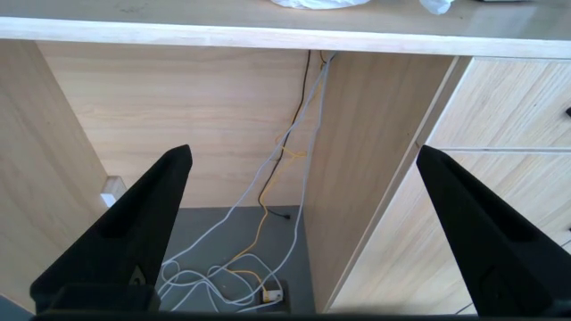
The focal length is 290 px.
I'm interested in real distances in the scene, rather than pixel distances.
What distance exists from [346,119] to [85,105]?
0.796 m

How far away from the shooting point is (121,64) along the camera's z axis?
83.0cm

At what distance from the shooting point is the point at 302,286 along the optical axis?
1.143 meters

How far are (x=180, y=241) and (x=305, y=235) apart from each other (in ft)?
1.710

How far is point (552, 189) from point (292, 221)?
3.126 ft

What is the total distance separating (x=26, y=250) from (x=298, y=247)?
869 millimetres

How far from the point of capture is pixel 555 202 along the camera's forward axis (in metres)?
0.475

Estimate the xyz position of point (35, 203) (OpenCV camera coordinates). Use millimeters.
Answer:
(-669, 97, 783)

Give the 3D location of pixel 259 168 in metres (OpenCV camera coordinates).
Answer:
(-0.112, 0.010, 1.172)

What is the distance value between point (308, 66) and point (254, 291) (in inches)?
32.40

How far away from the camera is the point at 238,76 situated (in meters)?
0.879

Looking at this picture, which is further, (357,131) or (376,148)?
(357,131)

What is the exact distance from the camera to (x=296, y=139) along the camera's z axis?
41.80 inches

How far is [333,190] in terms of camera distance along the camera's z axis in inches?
33.06

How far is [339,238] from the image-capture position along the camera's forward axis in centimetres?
79.7

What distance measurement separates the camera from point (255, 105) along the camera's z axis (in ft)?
3.135

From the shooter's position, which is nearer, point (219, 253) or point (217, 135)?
point (217, 135)

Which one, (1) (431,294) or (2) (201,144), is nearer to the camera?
(1) (431,294)

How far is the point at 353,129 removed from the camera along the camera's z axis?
2.221 feet

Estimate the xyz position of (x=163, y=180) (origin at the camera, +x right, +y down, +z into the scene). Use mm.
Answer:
(-47, 5, 112)

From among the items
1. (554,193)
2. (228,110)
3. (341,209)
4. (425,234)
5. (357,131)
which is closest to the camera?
(554,193)

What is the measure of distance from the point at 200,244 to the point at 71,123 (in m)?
0.632

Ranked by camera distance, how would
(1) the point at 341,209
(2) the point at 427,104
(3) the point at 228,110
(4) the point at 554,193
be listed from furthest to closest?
(3) the point at 228,110, (1) the point at 341,209, (4) the point at 554,193, (2) the point at 427,104
